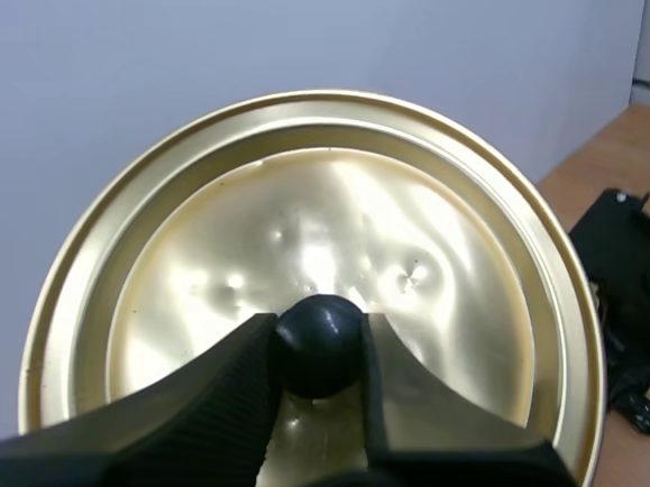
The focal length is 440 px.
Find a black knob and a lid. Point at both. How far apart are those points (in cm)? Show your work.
Black knob: pixel (316, 368), depth: about 11.5 cm
Lid: pixel (355, 195), depth: about 15.0 cm
Offset across the image: about 4.9 cm
Depth offset = 15.0 - 11.5 = 3.5 cm
Total distance = sqrt(offset across the image^2 + depth offset^2) = sqrt(4.9^2 + 3.5^2) = 6.0 cm
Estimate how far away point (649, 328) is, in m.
0.292
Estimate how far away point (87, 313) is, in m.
0.133
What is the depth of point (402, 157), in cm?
15.2
